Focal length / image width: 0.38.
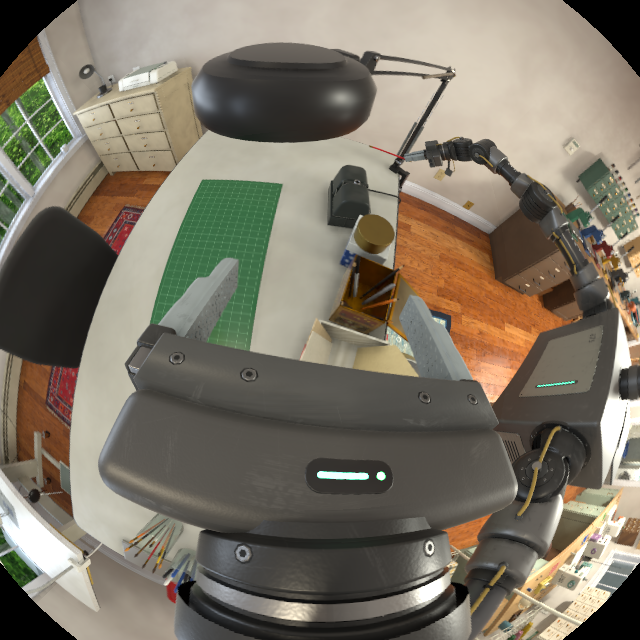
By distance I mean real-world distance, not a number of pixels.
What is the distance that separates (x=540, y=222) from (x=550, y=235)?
5.6 cm

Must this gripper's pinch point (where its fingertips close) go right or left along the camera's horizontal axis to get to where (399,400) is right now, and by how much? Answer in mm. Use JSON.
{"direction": "right", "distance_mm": 19}

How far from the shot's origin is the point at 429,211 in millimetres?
1916

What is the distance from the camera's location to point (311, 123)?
0.181 m

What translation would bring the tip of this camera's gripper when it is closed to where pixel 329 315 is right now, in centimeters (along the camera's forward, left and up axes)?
(48.7, -2.2, -0.8)

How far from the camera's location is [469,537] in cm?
119.5

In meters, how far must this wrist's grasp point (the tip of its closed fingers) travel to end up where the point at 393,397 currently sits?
0.099

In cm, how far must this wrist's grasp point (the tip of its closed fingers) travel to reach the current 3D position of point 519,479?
36.2

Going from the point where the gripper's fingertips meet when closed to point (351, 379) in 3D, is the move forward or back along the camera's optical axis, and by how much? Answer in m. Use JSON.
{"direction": "back", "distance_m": 0.086}

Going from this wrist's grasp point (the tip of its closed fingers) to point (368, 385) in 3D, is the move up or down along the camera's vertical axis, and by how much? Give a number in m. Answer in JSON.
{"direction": "down", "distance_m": 0.038}

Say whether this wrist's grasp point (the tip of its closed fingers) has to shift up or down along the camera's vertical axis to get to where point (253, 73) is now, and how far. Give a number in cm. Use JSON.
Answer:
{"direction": "up", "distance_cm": 21.3}

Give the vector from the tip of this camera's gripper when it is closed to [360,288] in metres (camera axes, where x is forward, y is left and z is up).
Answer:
(0.519, -0.111, 0.069)

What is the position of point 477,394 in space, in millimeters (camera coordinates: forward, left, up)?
(70, -55, -26)

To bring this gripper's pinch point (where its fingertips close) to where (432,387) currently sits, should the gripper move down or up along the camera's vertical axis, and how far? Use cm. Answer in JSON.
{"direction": "down", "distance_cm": 4.1}

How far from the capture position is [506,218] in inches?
68.44

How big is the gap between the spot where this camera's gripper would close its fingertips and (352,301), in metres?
0.513

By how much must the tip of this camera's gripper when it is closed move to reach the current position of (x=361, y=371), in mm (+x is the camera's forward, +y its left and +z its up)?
(-83, -9, -34)

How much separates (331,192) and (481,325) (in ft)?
5.561

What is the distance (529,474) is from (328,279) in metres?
0.630

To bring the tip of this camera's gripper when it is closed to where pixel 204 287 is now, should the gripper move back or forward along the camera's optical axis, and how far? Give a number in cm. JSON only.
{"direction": "back", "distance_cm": 4.5}
